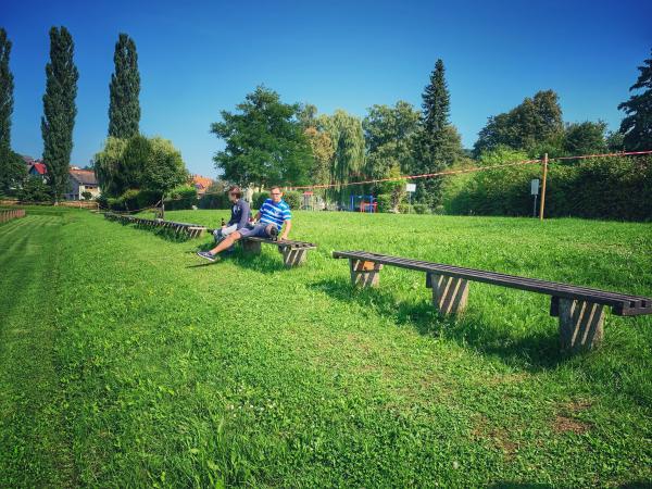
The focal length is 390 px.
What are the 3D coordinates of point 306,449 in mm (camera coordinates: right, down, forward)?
(-110, 1182, 2246)

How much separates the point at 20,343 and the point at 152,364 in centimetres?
215

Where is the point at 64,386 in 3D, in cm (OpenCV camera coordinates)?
(-228, 124, 340)

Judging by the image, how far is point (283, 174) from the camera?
4681 centimetres

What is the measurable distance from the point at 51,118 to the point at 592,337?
59713 mm

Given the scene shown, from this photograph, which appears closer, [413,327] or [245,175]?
[413,327]

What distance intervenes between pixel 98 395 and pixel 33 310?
366cm

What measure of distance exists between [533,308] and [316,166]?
172 ft

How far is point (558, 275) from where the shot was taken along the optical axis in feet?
16.7

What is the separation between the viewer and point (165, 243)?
37.6 ft

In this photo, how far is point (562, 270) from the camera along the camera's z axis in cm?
523

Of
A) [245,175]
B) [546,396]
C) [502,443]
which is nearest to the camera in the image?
[502,443]

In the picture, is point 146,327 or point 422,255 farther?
point 422,255

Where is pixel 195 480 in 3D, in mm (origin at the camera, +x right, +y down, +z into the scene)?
(-718, 1296, 2135)

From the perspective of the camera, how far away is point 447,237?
8.47 metres

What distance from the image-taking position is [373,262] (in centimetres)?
509

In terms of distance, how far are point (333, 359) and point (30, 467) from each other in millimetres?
2141

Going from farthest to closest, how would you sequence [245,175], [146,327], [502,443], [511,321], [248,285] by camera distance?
[245,175] → [248,285] → [146,327] → [511,321] → [502,443]

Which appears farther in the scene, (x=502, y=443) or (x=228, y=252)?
(x=228, y=252)

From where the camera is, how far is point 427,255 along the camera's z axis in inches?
262

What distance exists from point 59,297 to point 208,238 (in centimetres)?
496

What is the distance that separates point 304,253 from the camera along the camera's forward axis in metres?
6.54

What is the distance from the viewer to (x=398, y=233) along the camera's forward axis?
9.77 m
